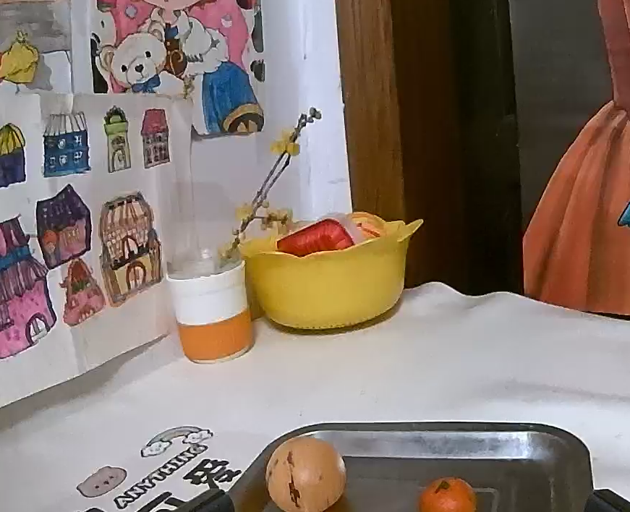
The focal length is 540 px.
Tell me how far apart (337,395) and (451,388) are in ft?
0.308

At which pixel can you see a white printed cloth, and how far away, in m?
(42, 459), 0.380 m

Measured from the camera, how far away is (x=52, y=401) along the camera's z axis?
44.5 centimetres

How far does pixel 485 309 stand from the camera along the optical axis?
594mm

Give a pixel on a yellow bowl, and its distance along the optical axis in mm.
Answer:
(329, 286), 547 mm

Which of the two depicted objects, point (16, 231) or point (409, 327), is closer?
point (16, 231)

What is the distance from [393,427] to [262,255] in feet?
0.841

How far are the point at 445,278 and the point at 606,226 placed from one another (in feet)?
0.881

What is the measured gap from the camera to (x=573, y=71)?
72.8cm

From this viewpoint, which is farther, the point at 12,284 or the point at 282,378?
the point at 282,378

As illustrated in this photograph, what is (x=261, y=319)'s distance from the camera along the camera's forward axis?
0.665 m

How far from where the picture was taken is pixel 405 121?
0.699 metres

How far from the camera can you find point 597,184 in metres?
0.745

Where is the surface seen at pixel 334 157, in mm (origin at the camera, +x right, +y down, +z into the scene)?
(24, -138, 747)

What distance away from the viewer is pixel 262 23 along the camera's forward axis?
26.53 inches

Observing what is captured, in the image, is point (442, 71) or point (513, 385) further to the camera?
point (442, 71)

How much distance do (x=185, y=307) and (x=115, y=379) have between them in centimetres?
10.1

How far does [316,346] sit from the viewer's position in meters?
0.549

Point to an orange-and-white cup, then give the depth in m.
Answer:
(210, 313), 0.530 m

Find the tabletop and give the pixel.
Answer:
(476,356)

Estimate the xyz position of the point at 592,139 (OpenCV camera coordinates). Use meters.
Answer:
(0.408, -0.194, 0.736)
